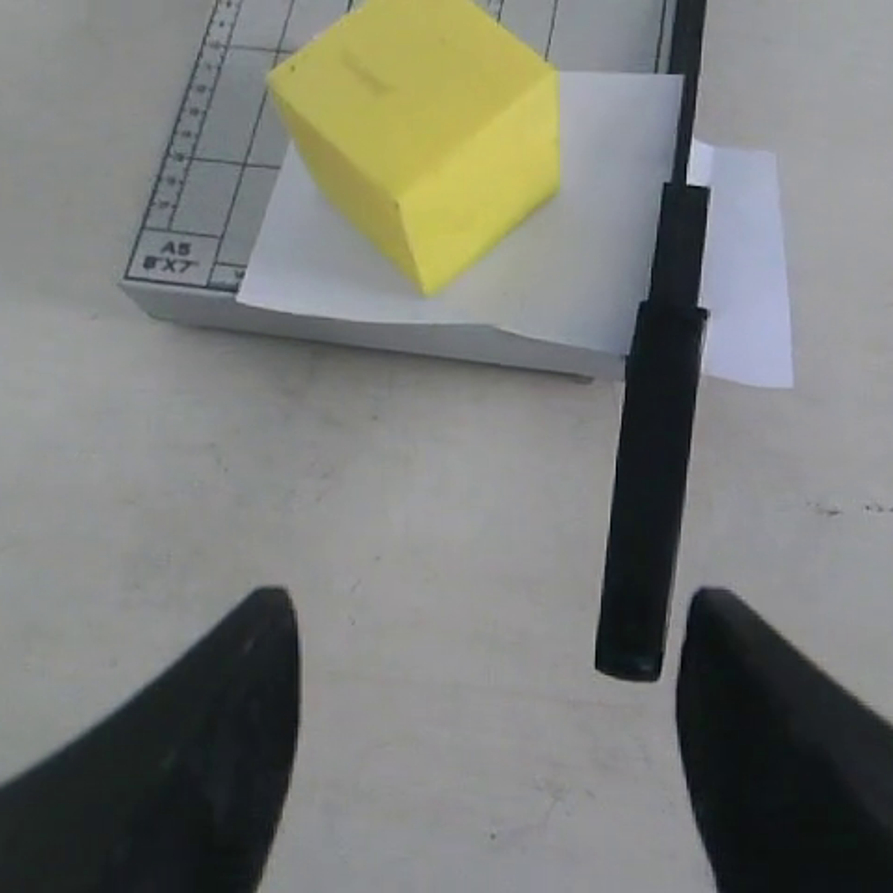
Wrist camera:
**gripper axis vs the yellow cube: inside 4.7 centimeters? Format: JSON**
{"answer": false}

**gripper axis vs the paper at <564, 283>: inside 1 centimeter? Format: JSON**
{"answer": false}

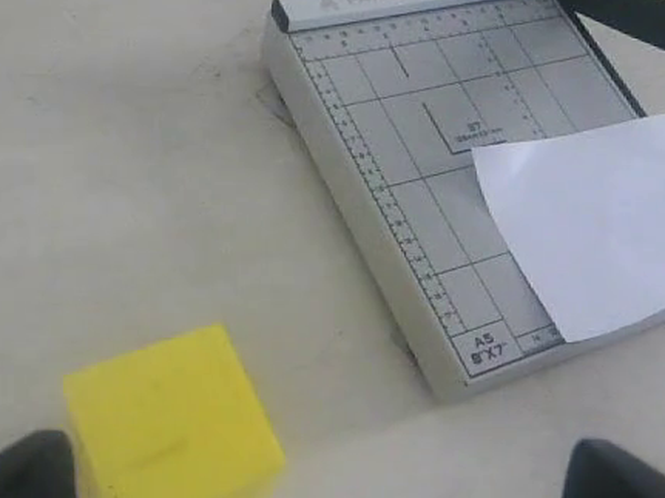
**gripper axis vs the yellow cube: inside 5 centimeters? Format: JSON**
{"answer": false}

